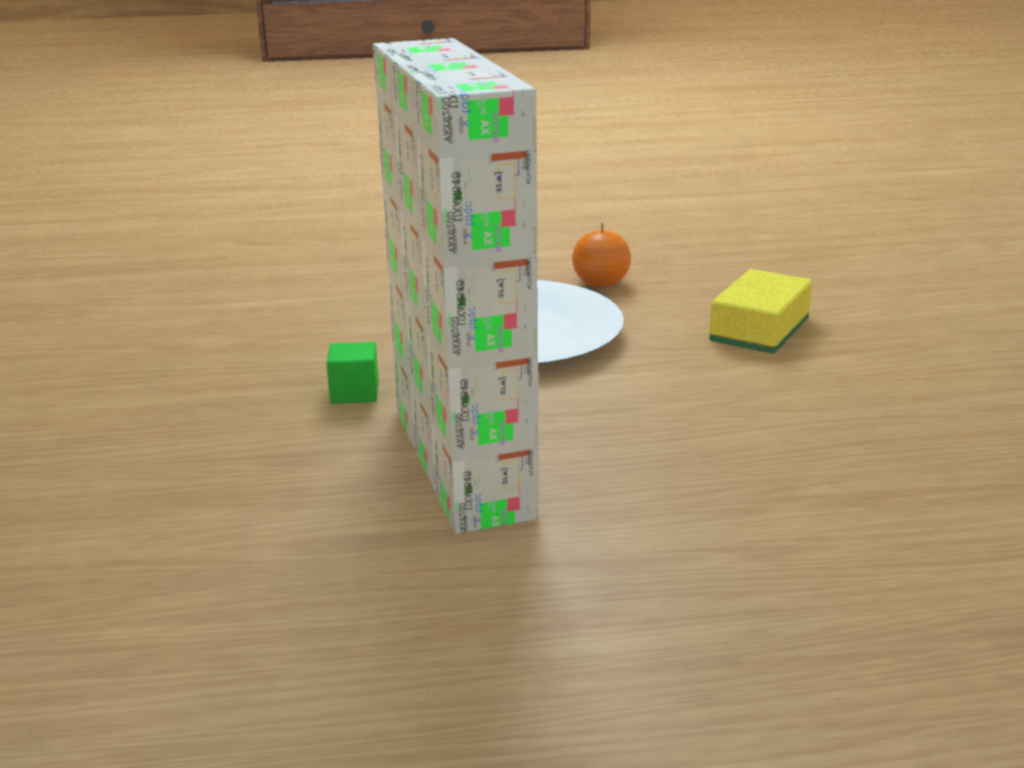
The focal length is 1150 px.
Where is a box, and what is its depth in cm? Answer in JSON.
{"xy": [463, 273], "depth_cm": 70.8}
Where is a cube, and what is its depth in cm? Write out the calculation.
Pixel: (352, 372)
Endpoints: (351, 343), (353, 402)
Apparent size = √((353 − 351)² + (402 − 343)²) = 59 px
Physical size ≈ 5.0 cm
Depth = focal length × physical size ÷ apparent size = 1150 × 5.0 ÷ 59 = 97.5 cm
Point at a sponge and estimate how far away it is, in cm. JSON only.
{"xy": [760, 310], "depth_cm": 103.6}
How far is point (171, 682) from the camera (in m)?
0.655
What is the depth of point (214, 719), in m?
0.627
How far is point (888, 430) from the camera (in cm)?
91.2
